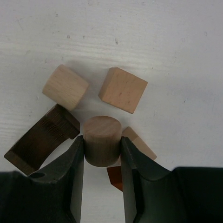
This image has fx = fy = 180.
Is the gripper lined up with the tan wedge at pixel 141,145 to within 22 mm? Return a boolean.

false

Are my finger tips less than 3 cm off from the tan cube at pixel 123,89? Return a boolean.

false

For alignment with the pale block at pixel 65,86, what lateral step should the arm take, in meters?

0.03 m left

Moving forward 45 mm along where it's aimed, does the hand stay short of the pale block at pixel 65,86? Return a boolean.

false

